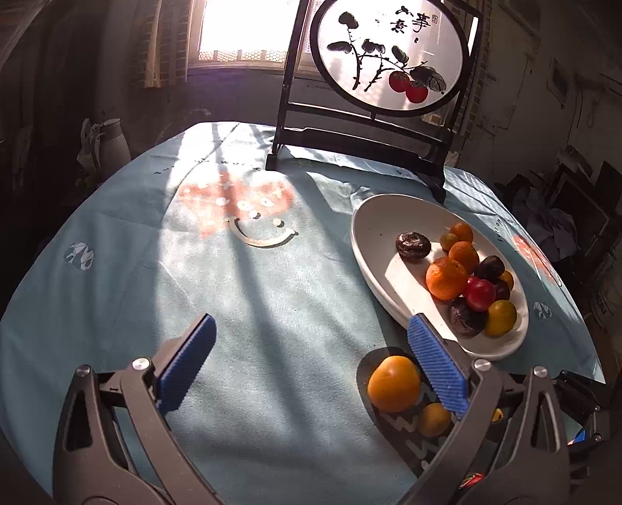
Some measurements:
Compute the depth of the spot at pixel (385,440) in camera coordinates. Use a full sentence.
The estimated depth of the spot at pixel (385,440) from the camera is 120 mm.

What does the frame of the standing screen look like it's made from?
It looks like it's made of dark wood.

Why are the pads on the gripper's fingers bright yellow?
The pads on the gripper's fingers are actually blue, not yellow.

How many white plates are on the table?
Just one.

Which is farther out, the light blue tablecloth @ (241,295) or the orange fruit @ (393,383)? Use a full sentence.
Of the light blue tablecloth @ (241,295) and the orange fruit @ (393,383), the one sitting further away is the light blue tablecloth.

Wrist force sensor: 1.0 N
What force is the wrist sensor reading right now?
The wrist force sensor reads 1.0 N.

